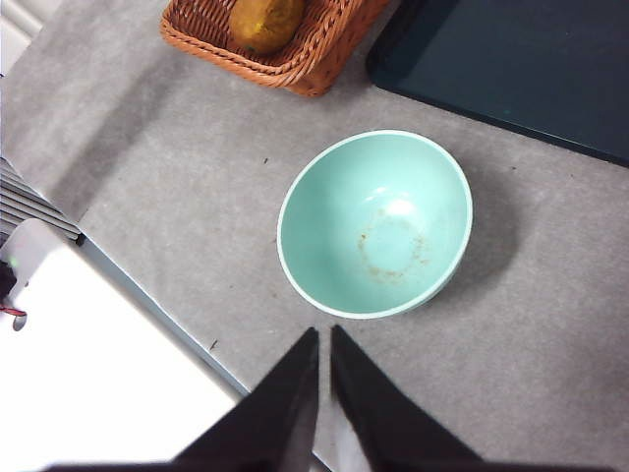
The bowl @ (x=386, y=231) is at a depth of 31.2 centimeters.
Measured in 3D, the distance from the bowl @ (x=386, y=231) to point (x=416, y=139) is 7.6 centimeters.
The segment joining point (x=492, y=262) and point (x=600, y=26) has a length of 18.1 centimeters.
